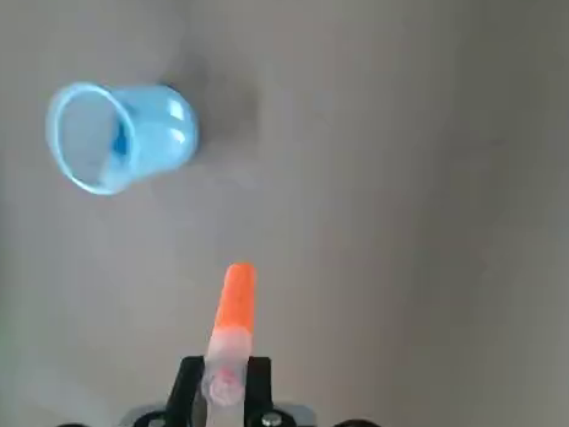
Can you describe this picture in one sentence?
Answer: A black gripper holds a slim object with an orange end above a plain grey surface, where a light blue cup lies on its side.
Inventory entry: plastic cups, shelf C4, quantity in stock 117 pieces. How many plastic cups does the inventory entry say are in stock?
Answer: The entry lists 117 pieces in stock.
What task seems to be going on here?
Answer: The gripper seems to be moving a slim object, perhaps to put it in the cup.
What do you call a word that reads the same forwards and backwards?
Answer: A palindrome
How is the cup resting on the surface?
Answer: On its side
I'd like the distance from the camera to the surface at x=510, y=145. Tell me briefly.
Answer: I'd estimate 361 mm.
